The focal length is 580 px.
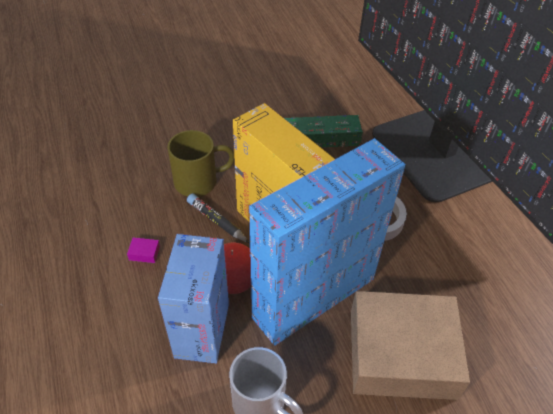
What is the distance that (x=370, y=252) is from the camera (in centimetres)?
85.0

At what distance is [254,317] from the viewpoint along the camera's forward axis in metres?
0.873

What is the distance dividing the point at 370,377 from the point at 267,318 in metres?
0.166

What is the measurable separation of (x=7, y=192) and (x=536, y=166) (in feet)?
2.936

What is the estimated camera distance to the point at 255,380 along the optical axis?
0.816 metres

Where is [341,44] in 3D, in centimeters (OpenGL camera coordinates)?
(15.3, 38.0, -135.7)

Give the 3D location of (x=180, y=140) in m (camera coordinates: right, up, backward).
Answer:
(-0.170, 0.117, -1.028)

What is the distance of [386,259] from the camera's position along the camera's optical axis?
96.2cm

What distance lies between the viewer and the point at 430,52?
3.372ft

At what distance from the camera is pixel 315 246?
723 millimetres

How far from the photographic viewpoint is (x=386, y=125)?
1163mm

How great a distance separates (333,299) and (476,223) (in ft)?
1.053

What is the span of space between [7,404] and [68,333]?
0.404ft

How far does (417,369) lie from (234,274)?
0.967ft

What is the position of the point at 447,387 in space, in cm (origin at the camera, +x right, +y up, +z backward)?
(23.4, -24.7, -77.5)

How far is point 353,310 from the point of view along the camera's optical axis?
0.863 metres

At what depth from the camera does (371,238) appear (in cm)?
81.8
